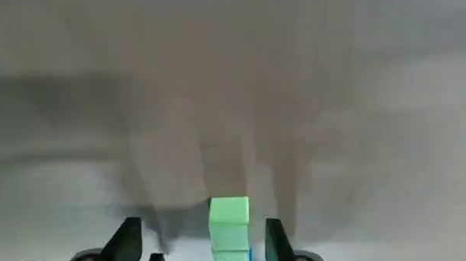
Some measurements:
(1) The joined green cube seen at x=228, y=225 — left of the gripper or not? (Y/N)
Solution: N
(2) For alignment with the joined green cube seen at x=228, y=225, how much vertical motion in the tool frame does the gripper need?
Solution: 0.008 m up
